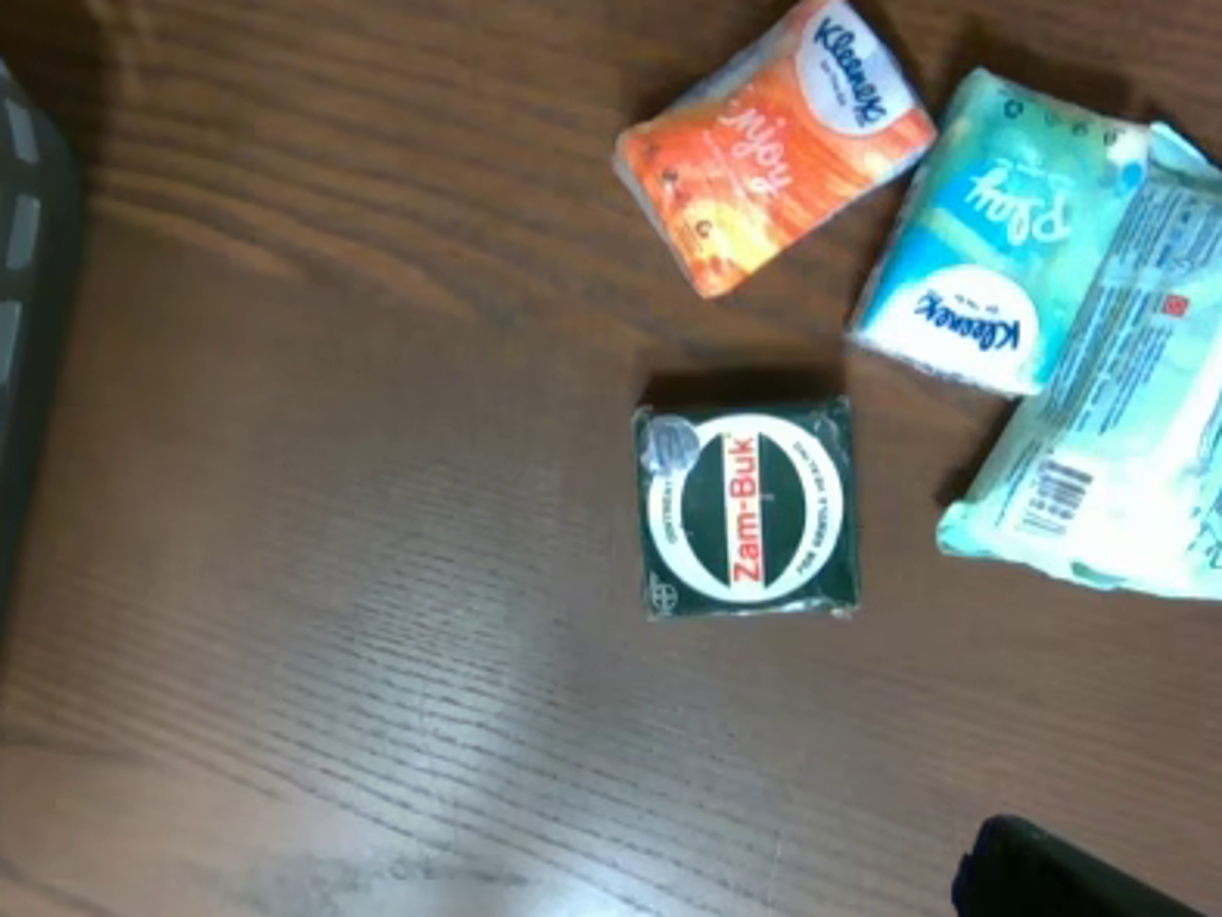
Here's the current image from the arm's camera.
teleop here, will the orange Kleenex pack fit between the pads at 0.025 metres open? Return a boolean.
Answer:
false
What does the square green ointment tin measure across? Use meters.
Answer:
approximately 0.060 metres
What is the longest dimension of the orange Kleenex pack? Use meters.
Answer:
approximately 0.075 metres
